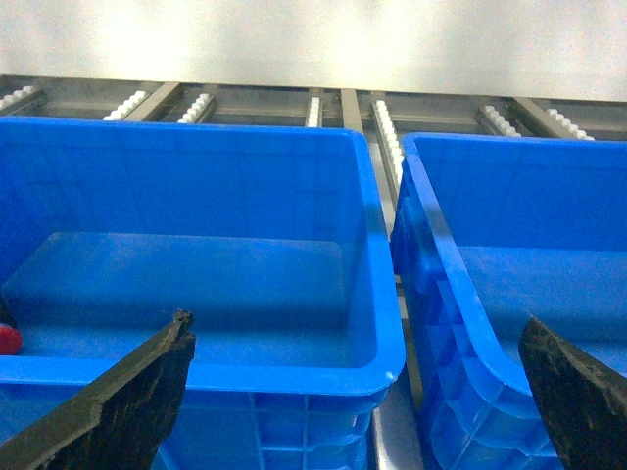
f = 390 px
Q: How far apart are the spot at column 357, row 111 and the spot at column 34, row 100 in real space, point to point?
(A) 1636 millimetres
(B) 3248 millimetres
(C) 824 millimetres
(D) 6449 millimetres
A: (C)
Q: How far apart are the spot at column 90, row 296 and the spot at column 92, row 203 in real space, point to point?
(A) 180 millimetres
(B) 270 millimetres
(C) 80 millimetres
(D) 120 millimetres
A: (D)
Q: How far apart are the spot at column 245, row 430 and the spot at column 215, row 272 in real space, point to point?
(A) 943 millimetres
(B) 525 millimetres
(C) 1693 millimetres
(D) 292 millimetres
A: (D)
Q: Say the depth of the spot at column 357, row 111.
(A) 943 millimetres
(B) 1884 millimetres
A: (A)
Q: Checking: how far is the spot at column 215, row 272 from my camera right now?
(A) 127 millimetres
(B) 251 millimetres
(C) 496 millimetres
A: (C)
